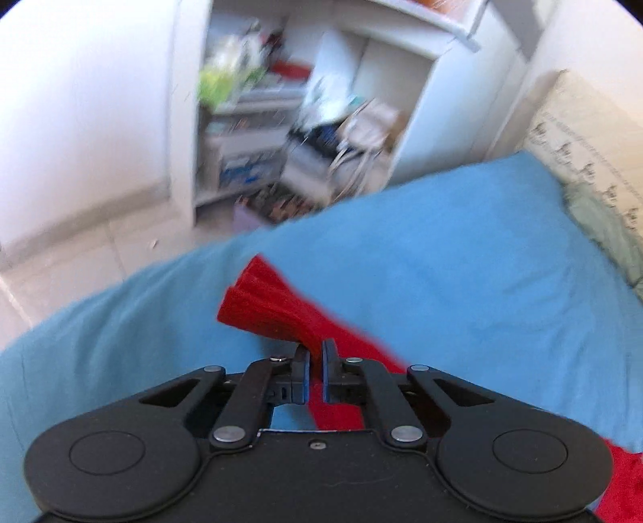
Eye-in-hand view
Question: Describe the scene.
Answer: A black gripper holds up part of a red cloth over a bed with a blue cover. Pillows lie at the right, and a white shelving unit filled with assorted items stands behind the bed. A white wall and pale tiled floor are visible on the left.

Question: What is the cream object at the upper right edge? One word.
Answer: Pillow

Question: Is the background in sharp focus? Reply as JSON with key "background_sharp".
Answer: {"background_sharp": false}

Question: More than 1 m between the camera and the white shelving at x=289, y=119? Return JSON.
Answer: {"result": false}

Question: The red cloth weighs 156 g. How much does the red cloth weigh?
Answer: 156 g

Question: What's the camera depth reading for the blue bedsheet at x=442, y=249 in metres? Return JSON.
Answer: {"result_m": 0.345}

Question: How much distance lies between the white shelving at x=289, y=119 and the blue bedsheet at x=442, y=249, point to point in metres? Return JSON.
Answer: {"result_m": 0.667}

